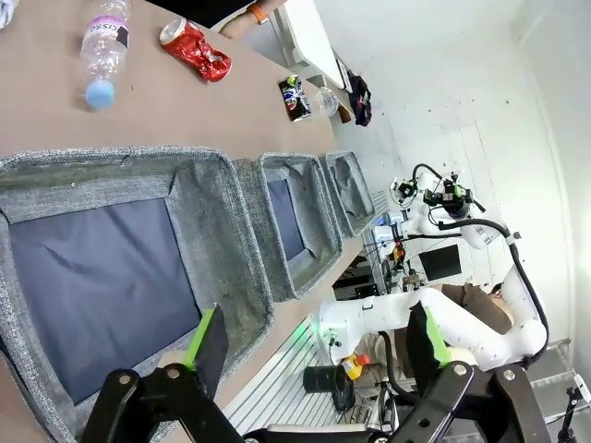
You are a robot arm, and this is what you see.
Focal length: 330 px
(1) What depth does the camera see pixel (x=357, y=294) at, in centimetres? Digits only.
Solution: 214.6
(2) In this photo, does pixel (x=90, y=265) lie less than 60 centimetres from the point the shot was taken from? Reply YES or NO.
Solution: YES
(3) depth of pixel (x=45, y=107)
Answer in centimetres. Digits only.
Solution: 24.8
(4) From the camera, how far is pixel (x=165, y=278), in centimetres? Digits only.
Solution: 35.6
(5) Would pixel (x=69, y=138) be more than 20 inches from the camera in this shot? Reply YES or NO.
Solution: NO
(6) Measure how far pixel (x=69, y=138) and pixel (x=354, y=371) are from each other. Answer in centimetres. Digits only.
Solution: 104.0
